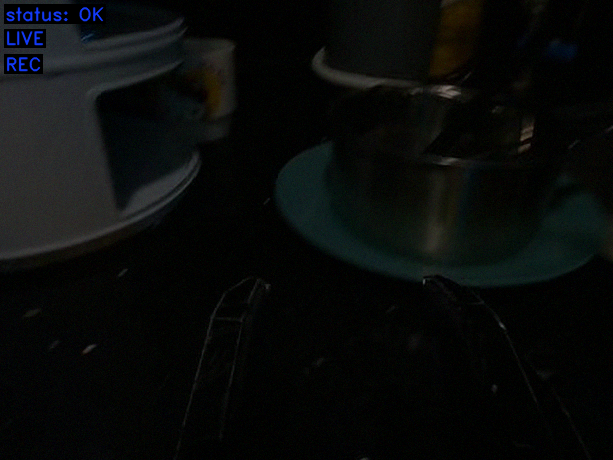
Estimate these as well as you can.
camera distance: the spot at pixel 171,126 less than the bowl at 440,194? no
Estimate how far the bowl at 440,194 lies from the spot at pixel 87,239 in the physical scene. 20.0 centimeters
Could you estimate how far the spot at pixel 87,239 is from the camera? 27.5 centimeters
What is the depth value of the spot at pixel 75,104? 25.0 centimeters
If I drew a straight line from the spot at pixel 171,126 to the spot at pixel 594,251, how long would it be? 34.4 centimeters
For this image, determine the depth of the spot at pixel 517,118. 31.9 centimeters
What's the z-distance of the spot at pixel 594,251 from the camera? 27.0 centimeters
